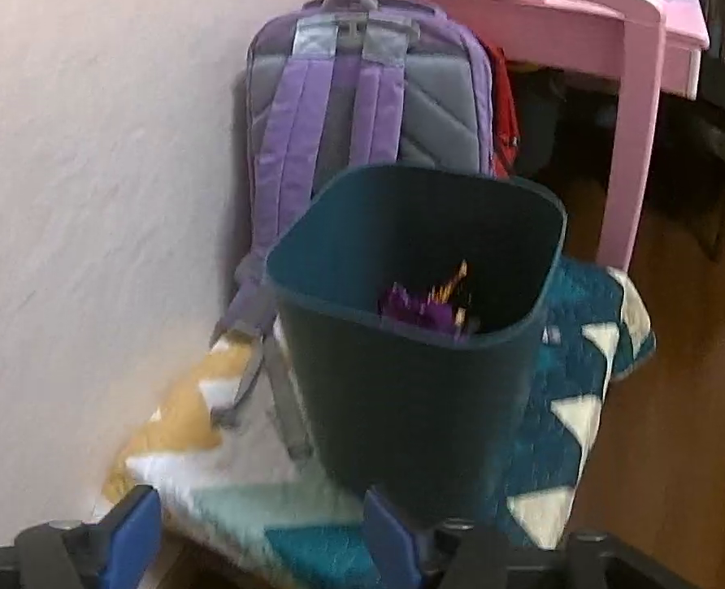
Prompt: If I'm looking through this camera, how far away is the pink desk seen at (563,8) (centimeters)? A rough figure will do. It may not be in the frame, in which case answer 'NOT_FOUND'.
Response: 76

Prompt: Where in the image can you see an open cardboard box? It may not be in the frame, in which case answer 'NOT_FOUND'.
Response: NOT_FOUND

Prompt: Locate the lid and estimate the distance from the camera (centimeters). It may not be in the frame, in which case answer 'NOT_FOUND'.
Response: NOT_FOUND

